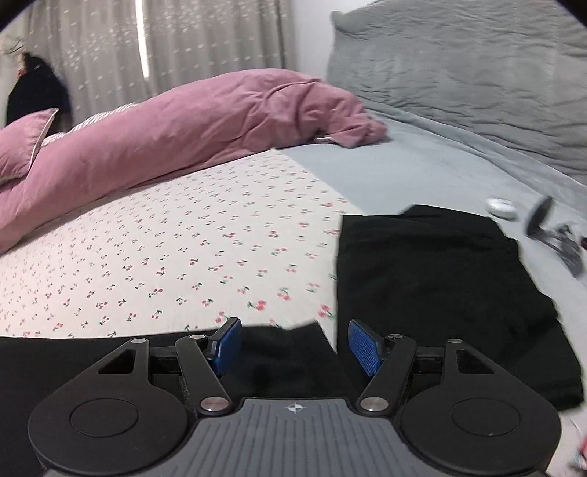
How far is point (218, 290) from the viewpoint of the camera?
0.268m

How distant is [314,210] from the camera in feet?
1.257

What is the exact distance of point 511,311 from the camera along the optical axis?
0.594ft

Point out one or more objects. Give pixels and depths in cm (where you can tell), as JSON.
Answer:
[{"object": "grey pillow", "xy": [476, 81], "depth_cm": 54.0}, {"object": "pink duvet", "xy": [176, 135], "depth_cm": 54.7}, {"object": "pants", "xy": [440, 271], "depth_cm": 23.8}, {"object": "black stand", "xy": [553, 235]}]

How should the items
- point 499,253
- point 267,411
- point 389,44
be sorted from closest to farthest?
point 267,411
point 499,253
point 389,44

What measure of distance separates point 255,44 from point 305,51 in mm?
416

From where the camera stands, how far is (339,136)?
64.3 cm

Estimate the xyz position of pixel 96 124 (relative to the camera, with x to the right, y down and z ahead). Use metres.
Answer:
(-0.503, -0.336, 0.487)

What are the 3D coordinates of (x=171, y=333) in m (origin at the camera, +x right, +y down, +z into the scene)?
(-0.111, 0.067, 0.219)

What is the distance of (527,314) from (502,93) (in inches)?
26.80

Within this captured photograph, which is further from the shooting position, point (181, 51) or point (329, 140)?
point (181, 51)

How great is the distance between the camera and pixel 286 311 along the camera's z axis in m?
0.238

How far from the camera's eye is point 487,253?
24.4 cm

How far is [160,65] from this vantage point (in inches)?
62.10

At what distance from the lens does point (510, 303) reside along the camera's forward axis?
187 millimetres

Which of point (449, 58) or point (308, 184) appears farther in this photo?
point (449, 58)

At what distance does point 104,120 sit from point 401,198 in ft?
2.327

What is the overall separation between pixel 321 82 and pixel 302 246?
2.015 feet
